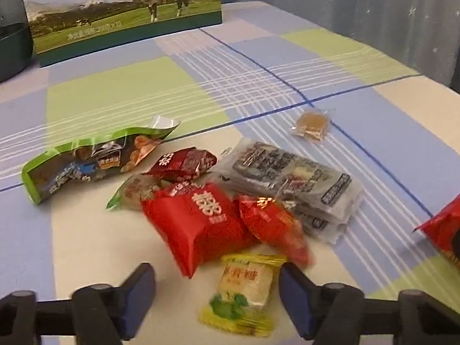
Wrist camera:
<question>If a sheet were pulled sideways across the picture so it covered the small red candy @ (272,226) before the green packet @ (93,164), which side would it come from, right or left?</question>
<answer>right</answer>
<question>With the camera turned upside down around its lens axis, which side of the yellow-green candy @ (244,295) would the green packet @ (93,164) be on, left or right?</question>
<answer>right</answer>
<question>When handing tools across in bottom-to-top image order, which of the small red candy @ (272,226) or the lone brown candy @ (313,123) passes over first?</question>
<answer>the small red candy</answer>
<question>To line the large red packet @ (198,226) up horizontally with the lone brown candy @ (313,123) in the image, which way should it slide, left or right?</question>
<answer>right</answer>
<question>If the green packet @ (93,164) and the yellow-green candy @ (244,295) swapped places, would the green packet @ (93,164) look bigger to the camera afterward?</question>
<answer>yes</answer>
